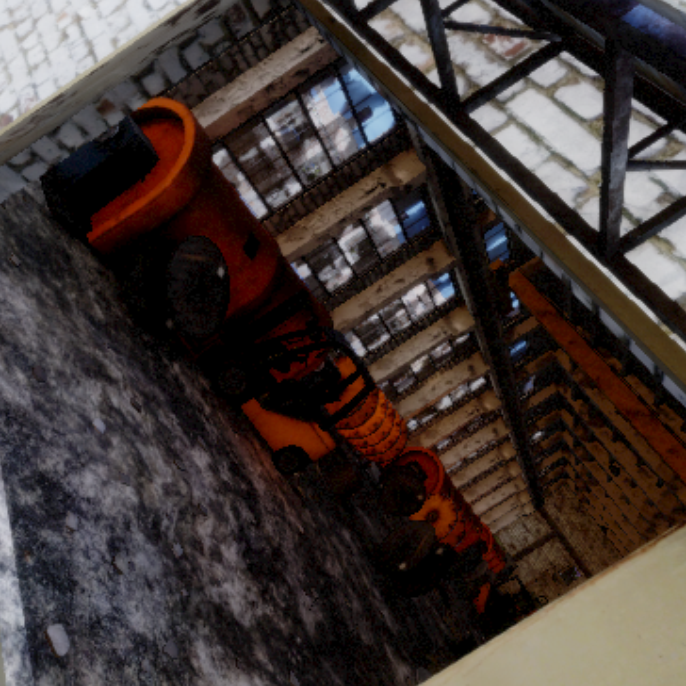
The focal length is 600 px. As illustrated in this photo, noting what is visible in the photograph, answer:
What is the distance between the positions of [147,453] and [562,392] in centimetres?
3181

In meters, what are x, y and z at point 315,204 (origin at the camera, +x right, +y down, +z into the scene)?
(-0.77, -3.83, 16.53)

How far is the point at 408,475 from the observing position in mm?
20397

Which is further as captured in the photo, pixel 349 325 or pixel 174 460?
pixel 349 325

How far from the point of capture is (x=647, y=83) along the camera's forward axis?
3.52 meters

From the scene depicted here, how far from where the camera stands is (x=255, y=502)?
29.1ft

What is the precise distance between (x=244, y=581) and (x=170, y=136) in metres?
6.80

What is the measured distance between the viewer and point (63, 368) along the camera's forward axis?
603 centimetres

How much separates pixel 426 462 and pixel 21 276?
21.3 m

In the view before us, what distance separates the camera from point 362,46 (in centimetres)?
464

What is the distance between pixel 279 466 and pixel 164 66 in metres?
7.23

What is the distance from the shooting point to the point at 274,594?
25.4ft

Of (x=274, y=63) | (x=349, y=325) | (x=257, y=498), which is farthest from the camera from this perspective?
(x=349, y=325)

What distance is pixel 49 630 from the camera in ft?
12.6

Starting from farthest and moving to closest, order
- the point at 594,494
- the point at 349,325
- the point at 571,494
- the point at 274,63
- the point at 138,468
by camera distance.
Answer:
1. the point at 571,494
2. the point at 594,494
3. the point at 349,325
4. the point at 274,63
5. the point at 138,468

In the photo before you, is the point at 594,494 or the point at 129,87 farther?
the point at 594,494

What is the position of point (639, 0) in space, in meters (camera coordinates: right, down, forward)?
(0.94, -1.09, 1.90)

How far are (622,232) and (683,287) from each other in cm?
44

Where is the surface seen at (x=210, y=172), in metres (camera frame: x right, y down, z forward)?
(-2.15, -2.75, 9.64)

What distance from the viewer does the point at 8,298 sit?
5.96 meters

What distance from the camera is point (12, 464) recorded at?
4.52 metres

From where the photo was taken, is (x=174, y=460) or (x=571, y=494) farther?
(x=571, y=494)

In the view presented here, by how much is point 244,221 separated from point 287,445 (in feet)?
13.4
